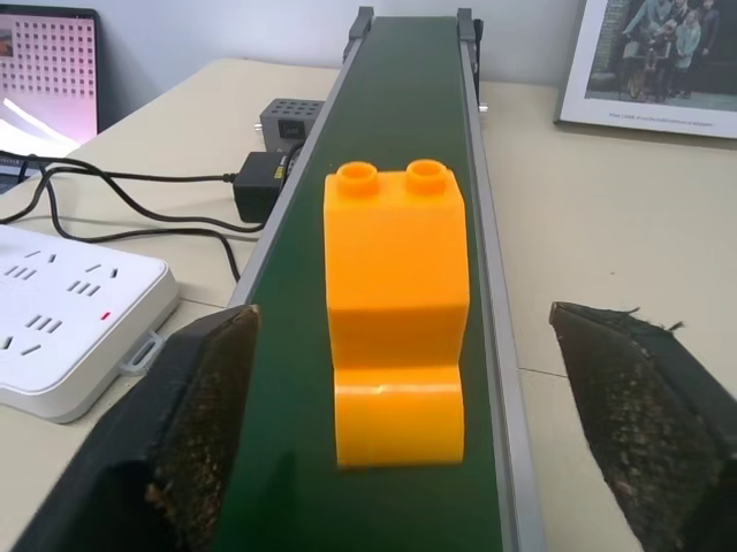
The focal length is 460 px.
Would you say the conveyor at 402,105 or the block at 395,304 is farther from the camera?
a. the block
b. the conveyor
b.
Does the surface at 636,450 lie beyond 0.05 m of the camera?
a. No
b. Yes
b.
